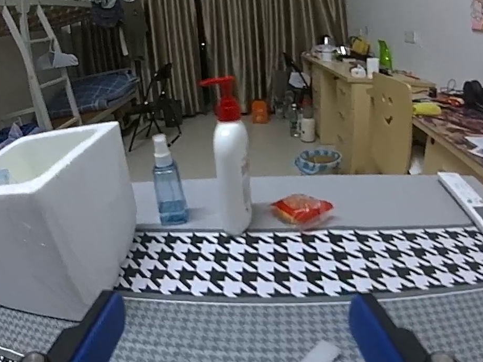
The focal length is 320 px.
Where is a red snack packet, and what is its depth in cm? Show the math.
Pixel: (302, 208)
Edge pixels: (270, 210), (333, 210)
Size in the image = 333 - 270 = 63 px
Real size ≈ 8.7 cm
Depth = focal length * real size / size in the image = 320 * 8.7 / 63 = 44.2 cm
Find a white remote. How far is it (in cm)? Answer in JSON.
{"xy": [471, 203], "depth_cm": 40.9}
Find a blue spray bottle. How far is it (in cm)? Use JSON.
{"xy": [169, 181], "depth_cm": 42.8}
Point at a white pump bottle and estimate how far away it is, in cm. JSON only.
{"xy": [232, 165], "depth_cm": 37.2}
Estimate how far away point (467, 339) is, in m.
0.236
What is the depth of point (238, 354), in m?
0.267
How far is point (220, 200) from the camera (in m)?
0.405
